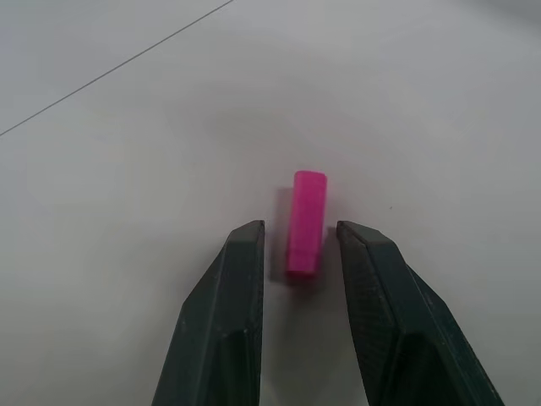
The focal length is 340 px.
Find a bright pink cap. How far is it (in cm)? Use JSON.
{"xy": [310, 183], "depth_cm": 9.7}
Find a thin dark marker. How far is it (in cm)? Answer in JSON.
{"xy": [46, 107], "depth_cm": 12.9}
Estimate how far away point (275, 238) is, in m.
0.101
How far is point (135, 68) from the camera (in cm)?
13.8
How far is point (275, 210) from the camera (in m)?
0.106
